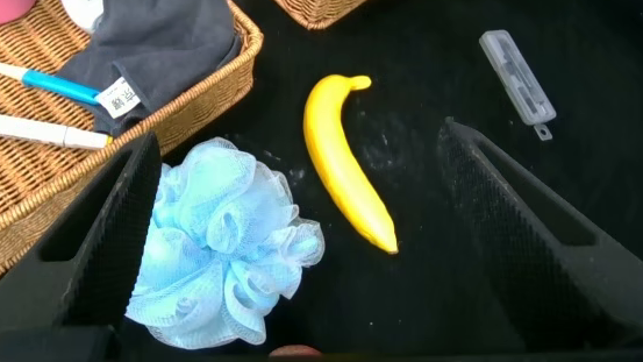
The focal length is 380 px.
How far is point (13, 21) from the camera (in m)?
0.372
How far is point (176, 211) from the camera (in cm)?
23.0
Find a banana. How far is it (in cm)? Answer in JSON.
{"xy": [354, 194], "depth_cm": 33.0}
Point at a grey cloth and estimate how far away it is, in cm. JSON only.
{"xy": [165, 37], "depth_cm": 33.7}
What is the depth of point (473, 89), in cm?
43.7
